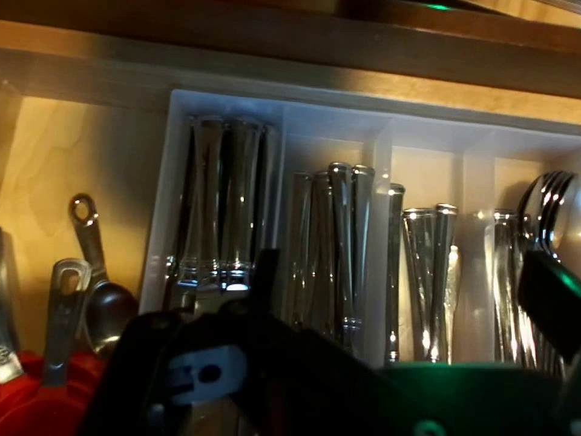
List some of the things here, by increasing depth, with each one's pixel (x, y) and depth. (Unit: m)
- metal measuring spoon: [110, 306]; 0.284 m
- silver spoon: [555, 223]; 0.299 m
- silver spoon: [552, 193]; 0.300 m
- silver spoon: [531, 211]; 0.306 m

